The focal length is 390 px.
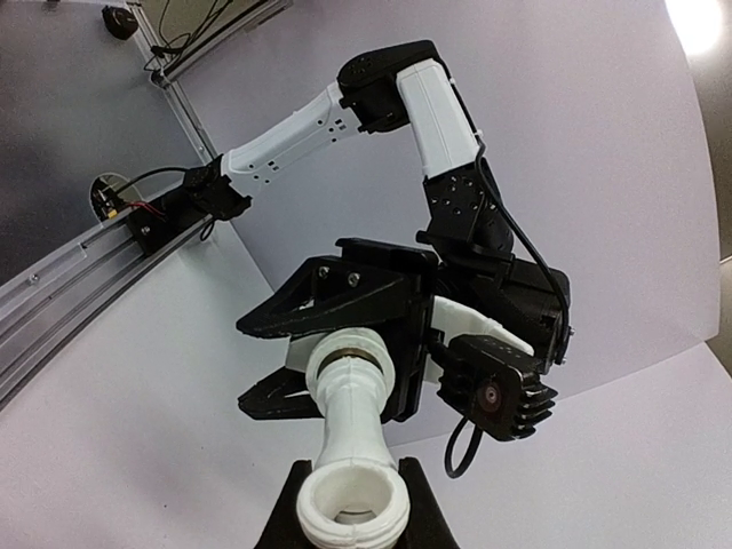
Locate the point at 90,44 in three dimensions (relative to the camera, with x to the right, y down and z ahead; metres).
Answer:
(-0.467, -0.406, 0.498)

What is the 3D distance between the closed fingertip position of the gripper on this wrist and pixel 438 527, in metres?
0.03

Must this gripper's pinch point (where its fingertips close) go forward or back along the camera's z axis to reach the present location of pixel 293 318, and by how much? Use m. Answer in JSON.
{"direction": "forward", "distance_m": 0.076}

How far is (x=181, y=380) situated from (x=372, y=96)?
45.9 cm

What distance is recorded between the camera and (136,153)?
563 mm

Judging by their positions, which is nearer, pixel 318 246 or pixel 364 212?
pixel 364 212

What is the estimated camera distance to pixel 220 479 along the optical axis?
1.632 ft

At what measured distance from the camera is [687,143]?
0.56m

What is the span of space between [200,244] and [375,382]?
1.986 feet

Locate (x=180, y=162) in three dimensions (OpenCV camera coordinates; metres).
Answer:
(-0.330, -0.210, 0.664)

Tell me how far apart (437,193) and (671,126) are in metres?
0.63

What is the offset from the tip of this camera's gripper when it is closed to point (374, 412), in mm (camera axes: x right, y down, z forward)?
(3, -8, 27)

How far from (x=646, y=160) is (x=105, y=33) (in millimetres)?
1055

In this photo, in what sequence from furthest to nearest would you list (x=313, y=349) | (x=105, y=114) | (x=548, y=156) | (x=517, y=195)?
(x=517, y=195) > (x=548, y=156) > (x=105, y=114) > (x=313, y=349)

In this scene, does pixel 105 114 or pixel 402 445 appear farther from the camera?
pixel 402 445

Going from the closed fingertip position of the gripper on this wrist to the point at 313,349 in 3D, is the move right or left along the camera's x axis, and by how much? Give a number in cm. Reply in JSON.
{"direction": "left", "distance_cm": 2.3}

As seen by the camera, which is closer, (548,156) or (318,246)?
(548,156)

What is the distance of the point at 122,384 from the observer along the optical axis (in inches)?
16.65

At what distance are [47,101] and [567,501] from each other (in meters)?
1.17

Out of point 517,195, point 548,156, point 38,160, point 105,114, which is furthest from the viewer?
point 517,195

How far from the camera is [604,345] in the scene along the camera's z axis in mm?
813

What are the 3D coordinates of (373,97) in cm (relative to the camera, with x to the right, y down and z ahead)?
(1.9, -21.2, 43.8)

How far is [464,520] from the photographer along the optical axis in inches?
28.98

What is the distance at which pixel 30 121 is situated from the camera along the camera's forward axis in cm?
37.4

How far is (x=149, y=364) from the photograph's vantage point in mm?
475

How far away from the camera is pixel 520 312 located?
0.794 ft

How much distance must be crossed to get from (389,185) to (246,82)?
0.34 metres
